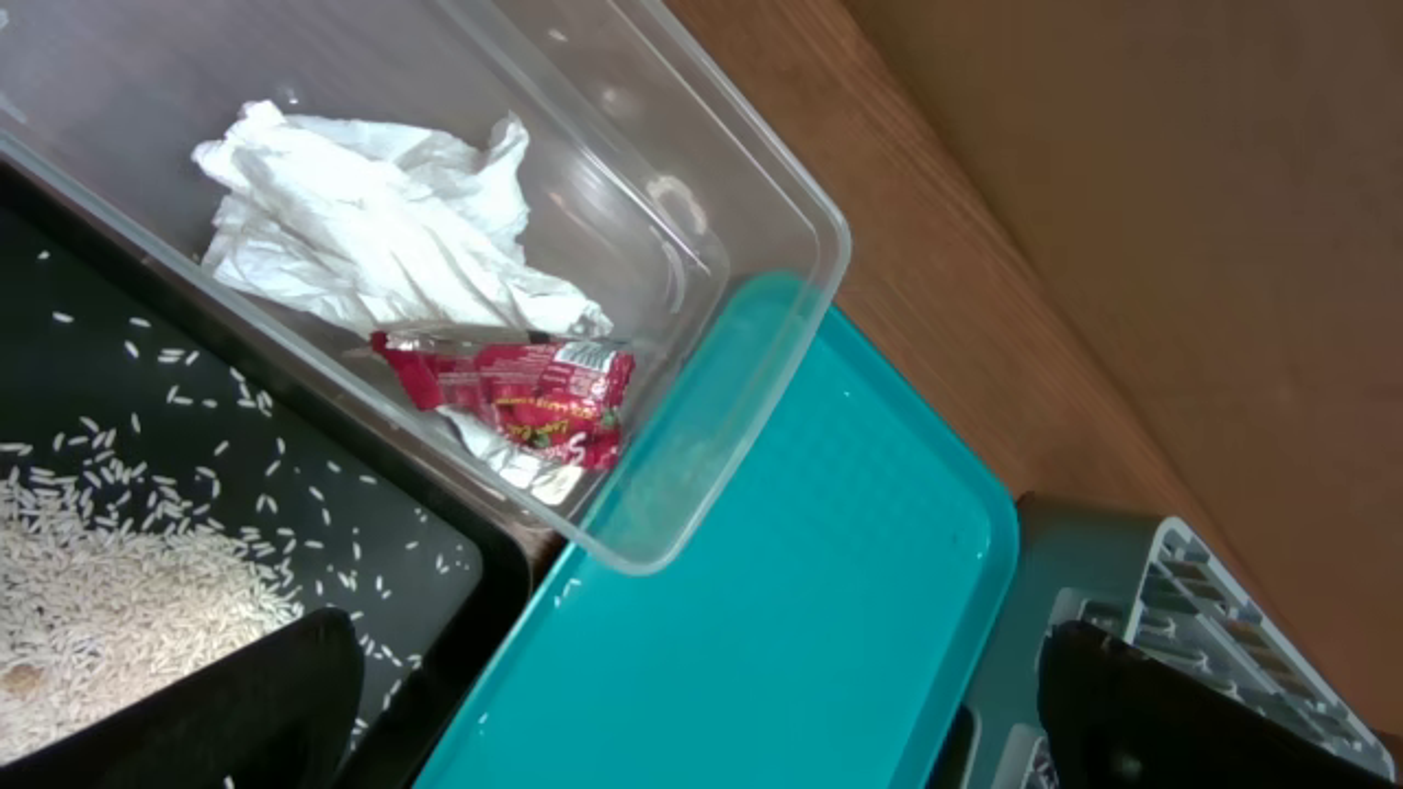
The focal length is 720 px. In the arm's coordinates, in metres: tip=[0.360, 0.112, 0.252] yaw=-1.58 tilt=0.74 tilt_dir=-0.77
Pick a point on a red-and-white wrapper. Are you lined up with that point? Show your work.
Red-and-white wrapper: pixel (516, 391)
Where the gripper would land if lowered vertically: (393, 498)
Error right in the picture ≈ 0.040 m
Error up in the picture ≈ 0.047 m
Picture right, in the arm's axes = (cos(yaw), sin(yaw)) = (cos(-1.58), sin(-1.58)) = (-0.009, -1.000)
Picture up, in the arm's axes = (-sin(yaw), cos(yaw)) = (1.000, -0.009)
Move = error right × picture right + error up × picture up = 0.040 × (-0.009, -1.000) + 0.047 × (1.000, -0.009) = (0.047, -0.040) m
Goal = tip + move = (0.360, 0.112) + (0.047, -0.040) = (0.407, 0.072) m
Distance to move = √(0.047² + (-0.040)²) = 0.062 m
Lined up (within 0.02 m)? 0.062 ≥ 0.02, so no
